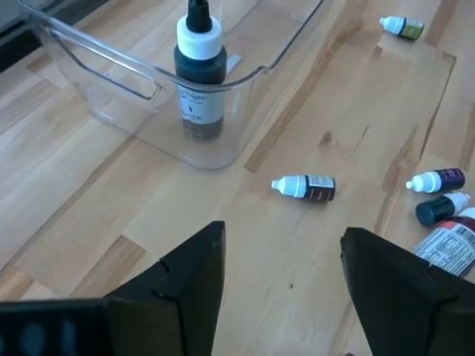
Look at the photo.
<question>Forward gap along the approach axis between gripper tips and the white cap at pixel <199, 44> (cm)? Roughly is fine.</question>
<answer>11 cm</answer>
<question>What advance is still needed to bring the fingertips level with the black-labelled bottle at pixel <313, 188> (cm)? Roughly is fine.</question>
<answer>13 cm</answer>
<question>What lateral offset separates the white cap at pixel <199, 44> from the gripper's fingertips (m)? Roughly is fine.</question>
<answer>0.05 m left</answer>
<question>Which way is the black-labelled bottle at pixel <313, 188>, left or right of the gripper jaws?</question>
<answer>Right</answer>
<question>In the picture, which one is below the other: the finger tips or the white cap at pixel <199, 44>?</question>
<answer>The finger tips</answer>
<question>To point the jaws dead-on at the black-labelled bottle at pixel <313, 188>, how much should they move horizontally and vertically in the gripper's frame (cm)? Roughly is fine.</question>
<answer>3 cm right and 3 cm down</answer>
